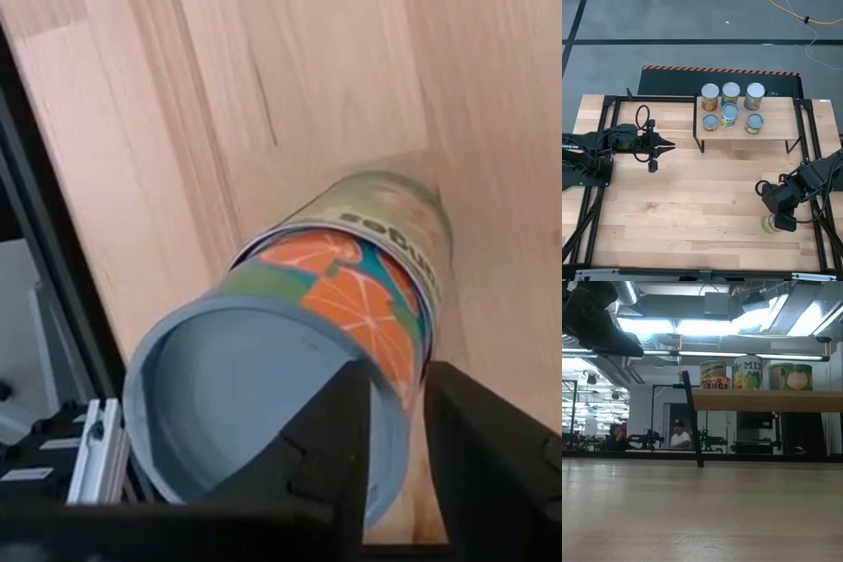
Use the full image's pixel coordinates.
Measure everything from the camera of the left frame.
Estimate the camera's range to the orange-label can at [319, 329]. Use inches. about 4.1 inches
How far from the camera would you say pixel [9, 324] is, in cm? about 155.9 centimeters
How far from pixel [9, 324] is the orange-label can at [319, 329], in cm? about 162.2 centimeters
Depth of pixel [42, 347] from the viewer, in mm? about 1459 millimeters
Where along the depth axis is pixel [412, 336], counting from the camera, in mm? about 125 millimeters
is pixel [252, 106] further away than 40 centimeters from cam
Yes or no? no
